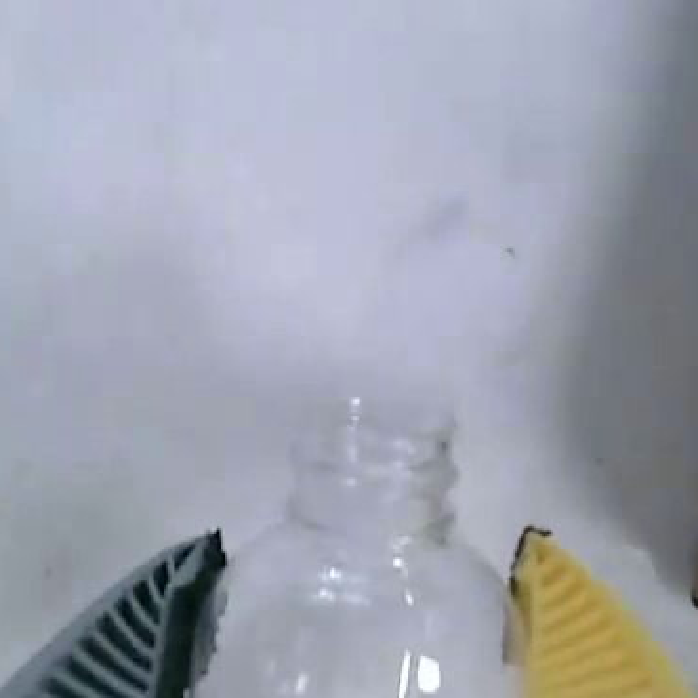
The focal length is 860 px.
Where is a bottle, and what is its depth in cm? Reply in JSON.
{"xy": [357, 693], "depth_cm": 11.1}
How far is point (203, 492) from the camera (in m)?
0.15
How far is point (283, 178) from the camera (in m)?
0.16
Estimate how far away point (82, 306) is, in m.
0.15
